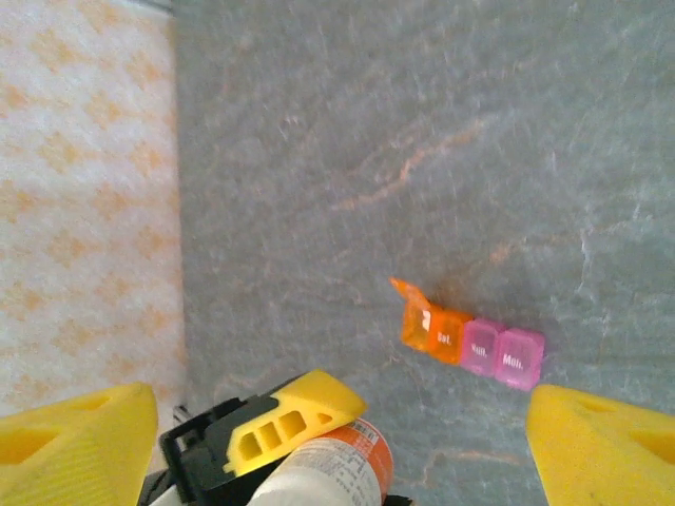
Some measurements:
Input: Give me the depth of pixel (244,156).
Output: 549 mm.
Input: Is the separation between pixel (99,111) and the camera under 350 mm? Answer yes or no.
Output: No.
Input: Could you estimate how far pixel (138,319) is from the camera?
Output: 719 mm.
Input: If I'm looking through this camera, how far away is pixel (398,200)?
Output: 386 mm.
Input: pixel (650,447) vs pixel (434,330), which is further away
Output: Pixel (434,330).
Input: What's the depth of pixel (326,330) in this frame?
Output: 470 mm.
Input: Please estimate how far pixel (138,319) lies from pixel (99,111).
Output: 350 mm.
